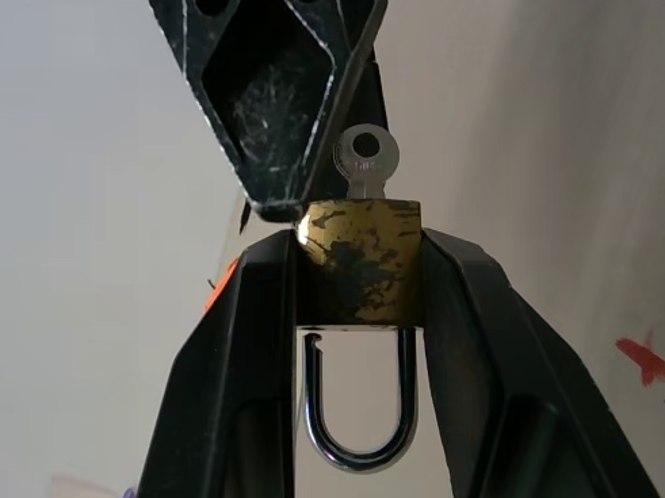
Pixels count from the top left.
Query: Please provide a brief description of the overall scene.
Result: Black gripper fingers hold a worn padlock with a key inserted in it and its shackle hanging open. Another black mechanical part with a diamond-shaped recess appears above, against a pale background. A red mark is visible towards the right edge, and a bit of orange shows behind the gripper on the left.
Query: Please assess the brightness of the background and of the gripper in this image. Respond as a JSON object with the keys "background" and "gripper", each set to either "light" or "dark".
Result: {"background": "light", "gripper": "dark"}
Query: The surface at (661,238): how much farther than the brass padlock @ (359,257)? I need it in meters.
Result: 0.047 m.
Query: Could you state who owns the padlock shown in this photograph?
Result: The owner of the padlock cannot be determined from the photograph.
